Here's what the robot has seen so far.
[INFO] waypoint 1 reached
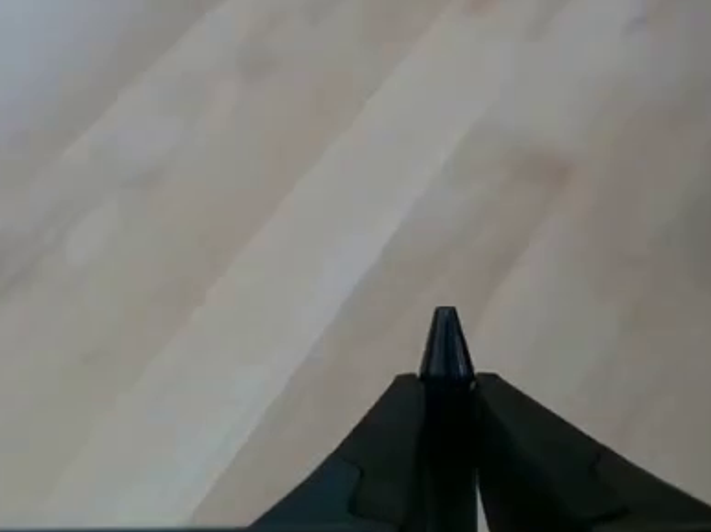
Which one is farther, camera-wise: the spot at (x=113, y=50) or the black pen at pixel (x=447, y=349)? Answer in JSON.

{"result": "spot at (x=113, y=50)"}

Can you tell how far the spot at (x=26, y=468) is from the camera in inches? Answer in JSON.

{"result_in": 8}

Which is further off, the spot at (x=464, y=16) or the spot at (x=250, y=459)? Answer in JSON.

{"result": "spot at (x=464, y=16)"}

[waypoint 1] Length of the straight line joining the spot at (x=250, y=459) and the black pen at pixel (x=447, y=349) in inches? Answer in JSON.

{"result_in": 5}

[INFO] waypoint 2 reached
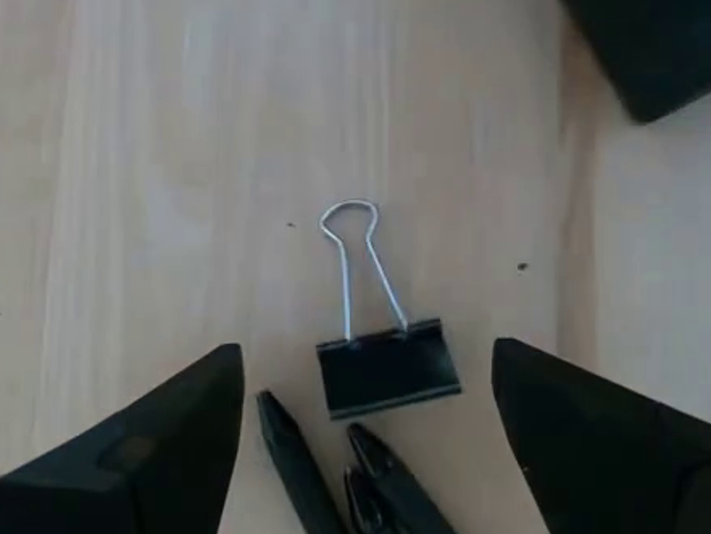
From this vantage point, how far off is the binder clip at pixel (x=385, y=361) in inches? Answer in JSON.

{"result_in": 5}

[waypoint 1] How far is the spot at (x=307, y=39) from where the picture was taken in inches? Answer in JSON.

{"result_in": 11}

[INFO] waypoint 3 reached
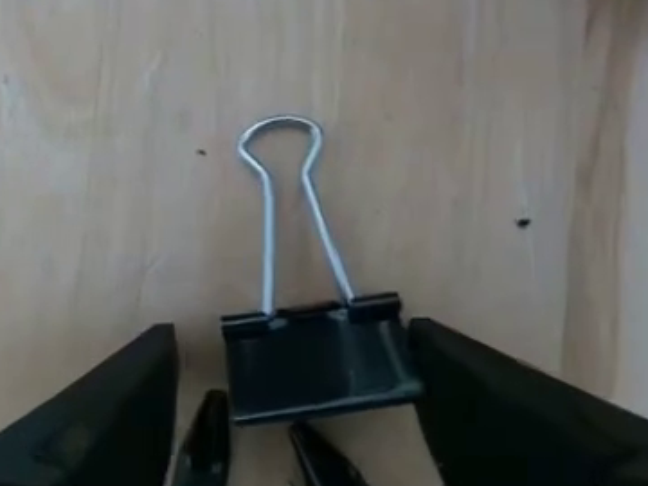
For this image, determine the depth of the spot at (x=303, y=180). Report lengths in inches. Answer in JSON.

{"result_in": 4}

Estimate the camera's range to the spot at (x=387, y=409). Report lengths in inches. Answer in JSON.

{"result_in": 4}

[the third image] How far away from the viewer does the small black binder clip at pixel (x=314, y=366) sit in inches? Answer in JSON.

{"result_in": 4}

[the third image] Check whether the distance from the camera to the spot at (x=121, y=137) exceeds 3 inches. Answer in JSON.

{"result": true}

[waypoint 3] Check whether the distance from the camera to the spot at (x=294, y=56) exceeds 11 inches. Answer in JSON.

{"result": false}

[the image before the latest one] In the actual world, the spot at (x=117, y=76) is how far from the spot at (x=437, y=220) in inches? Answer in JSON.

{"result_in": 4}

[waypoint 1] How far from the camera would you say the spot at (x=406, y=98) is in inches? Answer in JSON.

{"result_in": 11}

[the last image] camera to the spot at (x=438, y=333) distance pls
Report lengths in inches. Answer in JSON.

{"result_in": 4}

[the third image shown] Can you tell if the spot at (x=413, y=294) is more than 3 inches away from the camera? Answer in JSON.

{"result": true}

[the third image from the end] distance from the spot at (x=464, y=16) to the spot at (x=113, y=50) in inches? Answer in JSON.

{"result_in": 7}

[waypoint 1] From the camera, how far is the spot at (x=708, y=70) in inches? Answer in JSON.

{"result_in": 11}

